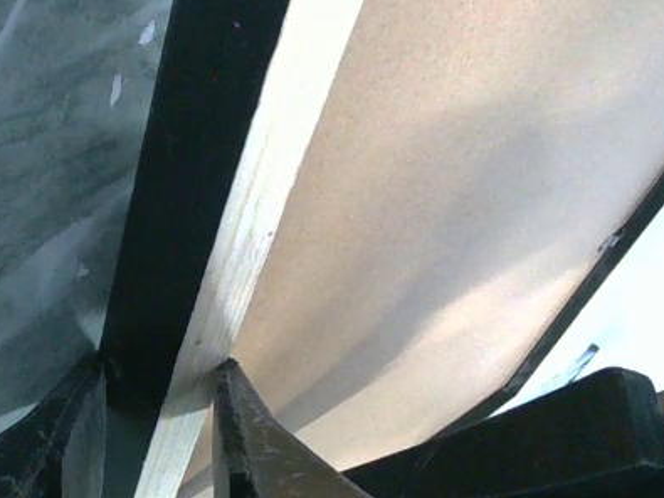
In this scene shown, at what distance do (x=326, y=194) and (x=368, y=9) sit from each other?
0.043m

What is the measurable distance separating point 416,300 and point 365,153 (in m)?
0.088

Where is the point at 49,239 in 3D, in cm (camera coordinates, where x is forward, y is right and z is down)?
(11.1, -4.5, -0.2)

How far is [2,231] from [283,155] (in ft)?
0.151

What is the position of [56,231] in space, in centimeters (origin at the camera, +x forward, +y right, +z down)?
(11.2, -4.4, -0.3)

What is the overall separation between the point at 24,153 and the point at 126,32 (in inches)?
0.88

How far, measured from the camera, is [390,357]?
0.855 ft

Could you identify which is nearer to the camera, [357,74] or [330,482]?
[330,482]

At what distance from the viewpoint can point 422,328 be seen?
0.864ft

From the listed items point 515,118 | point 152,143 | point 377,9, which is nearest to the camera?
point 152,143

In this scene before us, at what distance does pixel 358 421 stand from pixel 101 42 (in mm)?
210

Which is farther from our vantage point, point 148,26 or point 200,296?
point 200,296

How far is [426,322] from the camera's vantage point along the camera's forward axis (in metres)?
0.260

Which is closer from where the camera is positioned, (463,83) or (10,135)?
(10,135)

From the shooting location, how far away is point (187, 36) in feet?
0.345

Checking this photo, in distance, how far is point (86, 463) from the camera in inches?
4.25

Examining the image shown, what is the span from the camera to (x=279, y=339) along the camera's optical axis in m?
0.191

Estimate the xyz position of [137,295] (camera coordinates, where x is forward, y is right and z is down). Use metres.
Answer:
(0.130, -0.036, 0.008)

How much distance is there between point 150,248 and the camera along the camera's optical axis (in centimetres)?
12.4

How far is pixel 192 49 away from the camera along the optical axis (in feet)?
0.348

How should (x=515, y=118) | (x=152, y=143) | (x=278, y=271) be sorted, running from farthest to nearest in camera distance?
(x=515, y=118), (x=278, y=271), (x=152, y=143)

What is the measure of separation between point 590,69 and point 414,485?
0.414 feet

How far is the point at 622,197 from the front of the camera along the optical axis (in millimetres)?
321
